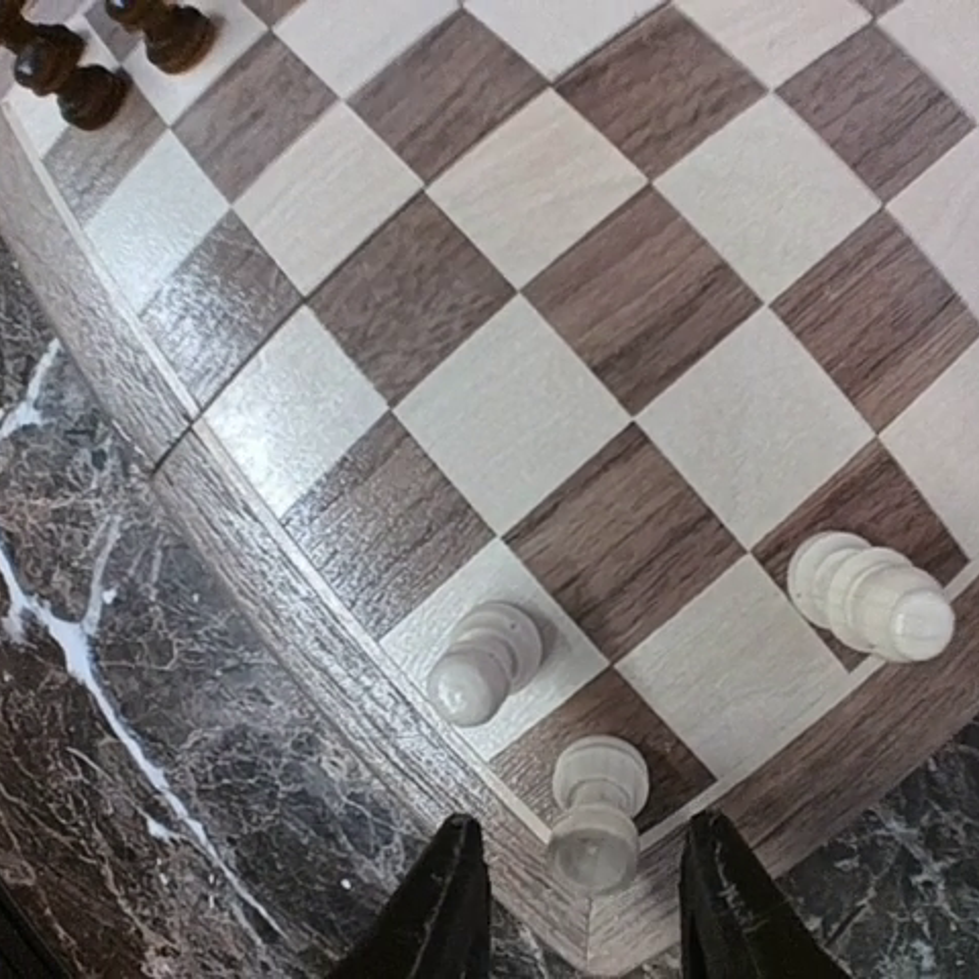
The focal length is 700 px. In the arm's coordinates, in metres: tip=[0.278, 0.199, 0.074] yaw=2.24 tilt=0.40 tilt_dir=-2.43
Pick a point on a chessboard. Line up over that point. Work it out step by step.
Chessboard: at (557, 306)
Spot straight below the gripper: (585, 845)
Gap right in the picture ≈ -0.005 m
Gap up in the picture ≈ 0.083 m
Picture right, in the arm's axes = (cos(yaw), sin(yaw)) = (cos(2.24), sin(2.24)) = (-0.620, 0.784)
Picture up, in the arm's axes = (-sin(yaw), cos(yaw)) = (-0.784, -0.620)
Move = gap right × picture right + gap up × picture up = -0.005 × (-0.620, 0.784) + 0.083 × (-0.784, -0.620) = (-0.062, -0.055) m
Target = tip + move = (0.278, 0.199) + (-0.062, -0.055) = (0.216, 0.144) m
Length of the move = √((-0.062)² + (-0.055)²) = 0.083 m
Lined up before moving (within 0.02 m)? 0.083 ≥ 0.02, so no
